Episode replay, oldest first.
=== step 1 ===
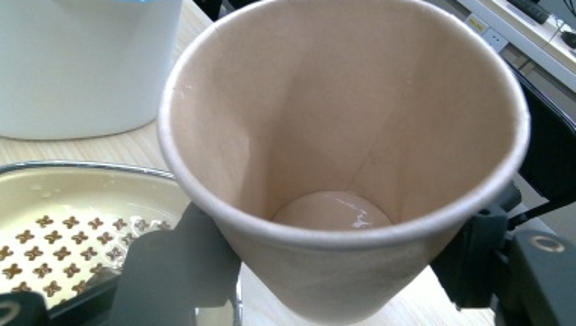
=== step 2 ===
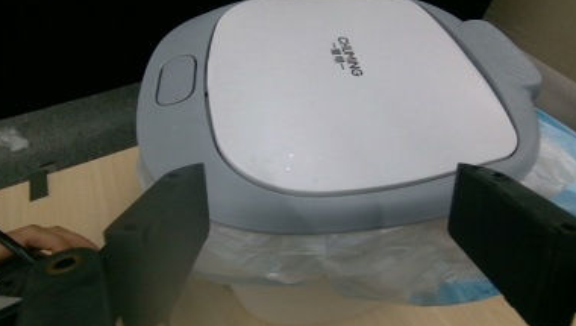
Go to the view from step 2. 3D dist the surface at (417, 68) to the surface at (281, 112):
8.1 centimeters
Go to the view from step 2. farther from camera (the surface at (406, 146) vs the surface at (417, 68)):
The surface at (417, 68)
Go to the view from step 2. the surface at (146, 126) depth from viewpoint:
16.2 centimeters
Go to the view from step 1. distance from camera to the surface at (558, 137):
64.5 centimeters
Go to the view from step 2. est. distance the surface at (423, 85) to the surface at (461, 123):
2.8 centimeters
